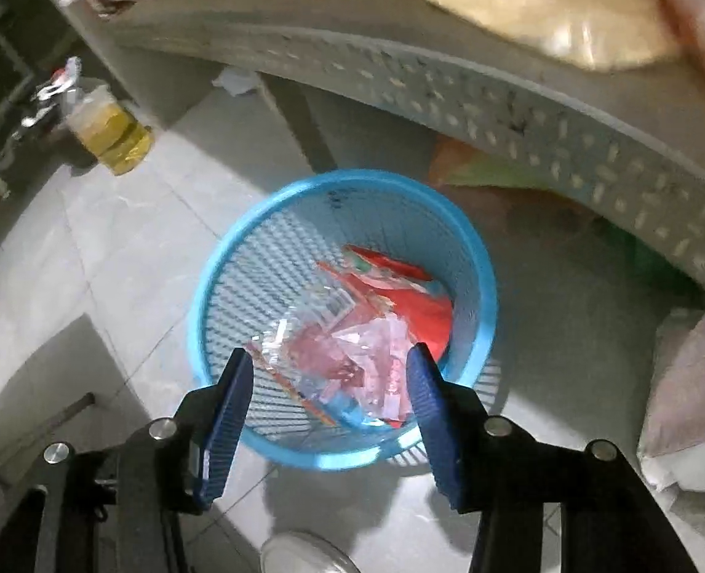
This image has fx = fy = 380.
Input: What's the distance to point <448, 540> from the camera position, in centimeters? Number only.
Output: 34.5
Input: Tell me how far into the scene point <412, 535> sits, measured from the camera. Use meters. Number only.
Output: 0.358
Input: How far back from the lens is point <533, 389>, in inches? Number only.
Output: 15.4
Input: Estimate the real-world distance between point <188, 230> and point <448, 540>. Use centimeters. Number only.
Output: 66.1
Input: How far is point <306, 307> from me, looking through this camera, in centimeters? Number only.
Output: 40.1
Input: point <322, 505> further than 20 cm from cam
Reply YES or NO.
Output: YES
